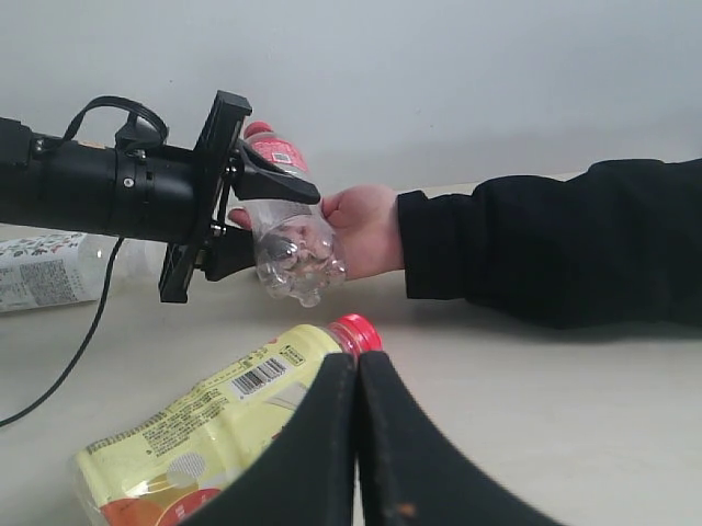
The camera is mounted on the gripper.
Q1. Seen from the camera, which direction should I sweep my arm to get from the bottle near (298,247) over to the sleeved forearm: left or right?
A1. Right.

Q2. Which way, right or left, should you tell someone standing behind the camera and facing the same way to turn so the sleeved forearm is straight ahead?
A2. Right.

